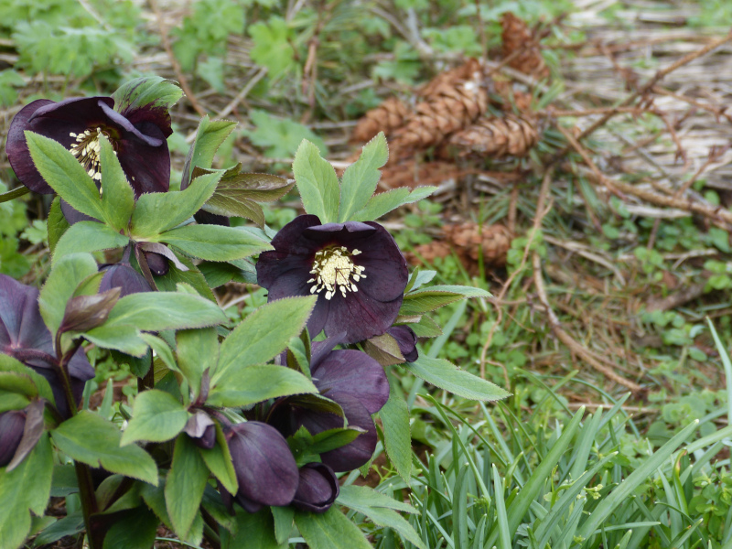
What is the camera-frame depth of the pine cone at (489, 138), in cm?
168.0
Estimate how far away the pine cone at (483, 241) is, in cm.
166.0
